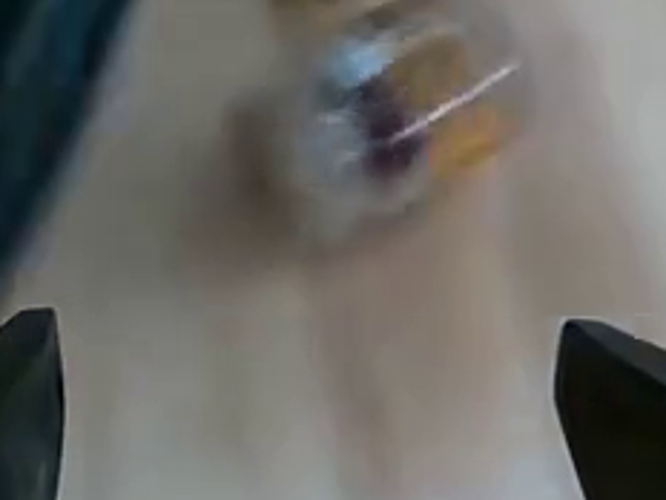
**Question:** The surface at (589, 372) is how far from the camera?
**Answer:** Estimated at 10 cm.

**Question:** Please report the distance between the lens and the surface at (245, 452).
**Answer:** I'd say 19 cm.

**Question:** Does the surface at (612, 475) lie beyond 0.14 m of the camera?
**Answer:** no

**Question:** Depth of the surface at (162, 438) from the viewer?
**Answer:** I'd estimate 19 cm.

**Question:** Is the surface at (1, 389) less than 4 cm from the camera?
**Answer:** no

